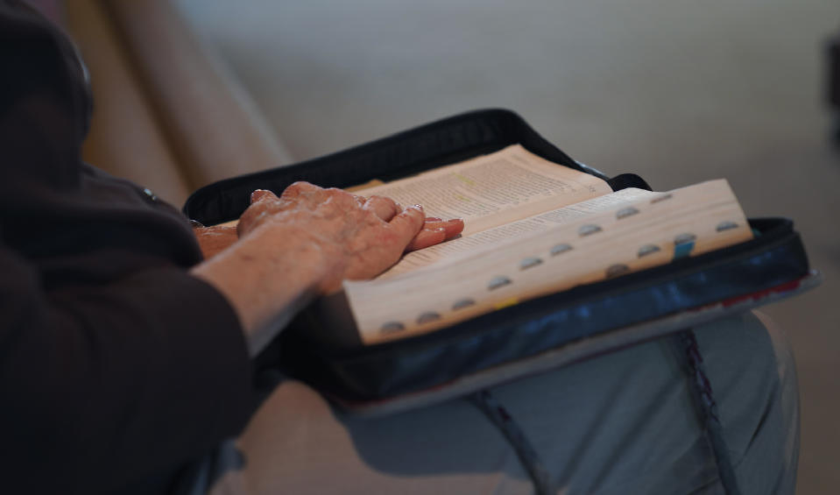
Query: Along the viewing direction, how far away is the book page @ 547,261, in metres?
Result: It's 0.602 m away.
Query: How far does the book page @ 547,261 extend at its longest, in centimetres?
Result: Somewhere around 21.0 cm.
